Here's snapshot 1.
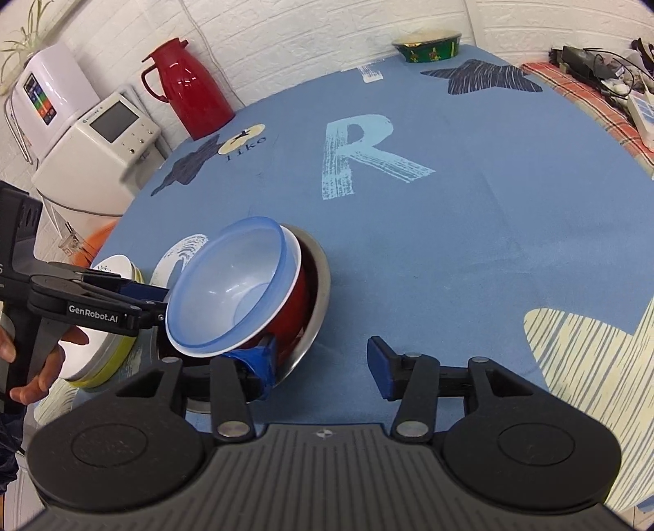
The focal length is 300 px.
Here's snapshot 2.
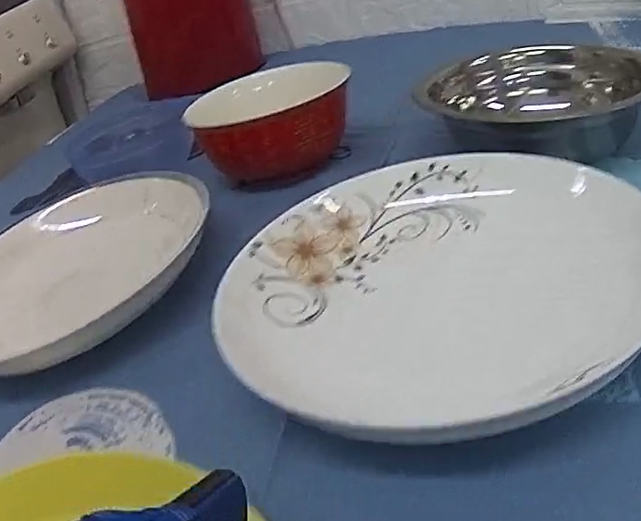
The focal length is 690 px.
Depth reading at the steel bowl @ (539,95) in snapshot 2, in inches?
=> approx. 15.8in
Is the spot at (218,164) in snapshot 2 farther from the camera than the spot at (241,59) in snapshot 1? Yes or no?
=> no
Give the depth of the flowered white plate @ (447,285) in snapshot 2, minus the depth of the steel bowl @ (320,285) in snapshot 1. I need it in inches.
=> 5.4in
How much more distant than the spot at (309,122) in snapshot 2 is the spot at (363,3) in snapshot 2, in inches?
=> approx. 13.3in
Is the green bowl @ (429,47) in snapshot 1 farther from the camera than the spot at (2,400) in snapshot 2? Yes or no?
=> yes
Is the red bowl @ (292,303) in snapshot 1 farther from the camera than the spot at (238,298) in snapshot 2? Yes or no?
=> no
